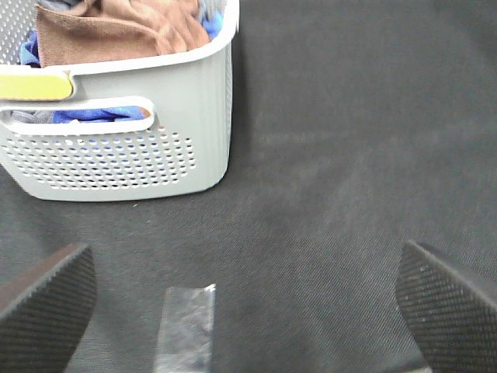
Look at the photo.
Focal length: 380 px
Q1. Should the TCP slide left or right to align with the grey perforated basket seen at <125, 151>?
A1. Easy: left.

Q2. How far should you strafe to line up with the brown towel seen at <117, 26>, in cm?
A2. 13.6 centimetres left or so.

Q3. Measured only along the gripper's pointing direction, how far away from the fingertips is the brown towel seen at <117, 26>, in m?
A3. 0.349 metres ahead.

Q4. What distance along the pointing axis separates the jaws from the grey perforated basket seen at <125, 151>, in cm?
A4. 23.5 centimetres or so.

